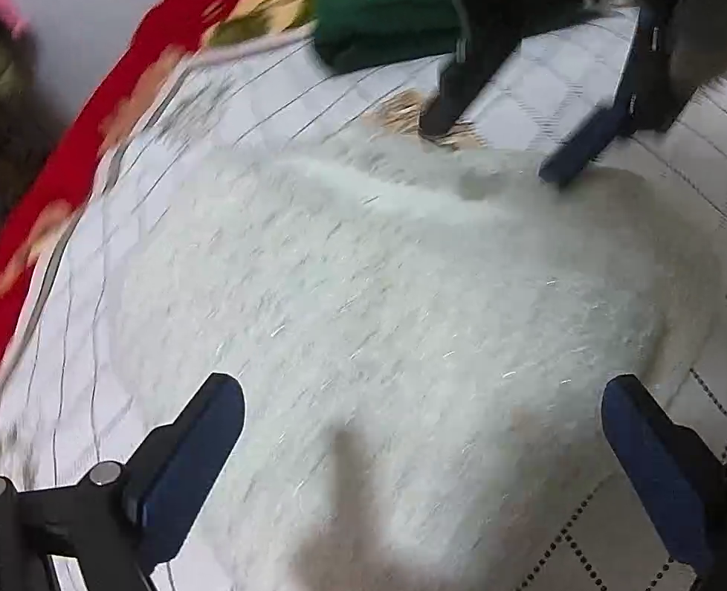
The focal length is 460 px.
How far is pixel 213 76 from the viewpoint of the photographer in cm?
64.3

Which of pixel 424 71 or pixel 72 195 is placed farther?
pixel 72 195

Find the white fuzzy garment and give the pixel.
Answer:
[387, 306]

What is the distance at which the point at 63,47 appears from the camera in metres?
1.282

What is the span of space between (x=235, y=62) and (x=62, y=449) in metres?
0.597

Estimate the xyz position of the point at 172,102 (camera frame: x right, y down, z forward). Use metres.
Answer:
(-0.316, -0.297, 0.643)

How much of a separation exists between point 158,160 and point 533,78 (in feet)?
1.586

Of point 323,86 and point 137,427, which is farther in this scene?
point 323,86

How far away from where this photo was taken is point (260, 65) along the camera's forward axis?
60.6 cm

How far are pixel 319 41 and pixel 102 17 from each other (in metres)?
1.292

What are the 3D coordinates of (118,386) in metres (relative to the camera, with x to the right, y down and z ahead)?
(-0.225, 0.087, 0.369)

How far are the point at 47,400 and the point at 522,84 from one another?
602 mm

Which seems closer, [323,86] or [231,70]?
[323,86]

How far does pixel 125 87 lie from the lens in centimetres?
75.1

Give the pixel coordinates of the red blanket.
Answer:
[73,196]

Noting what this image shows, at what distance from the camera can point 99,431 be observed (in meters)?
0.352

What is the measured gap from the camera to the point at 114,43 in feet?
4.221

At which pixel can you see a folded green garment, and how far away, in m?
(395, 1), 0.469 m

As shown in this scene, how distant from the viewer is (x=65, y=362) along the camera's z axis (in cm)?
41.6

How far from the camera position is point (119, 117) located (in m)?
0.687
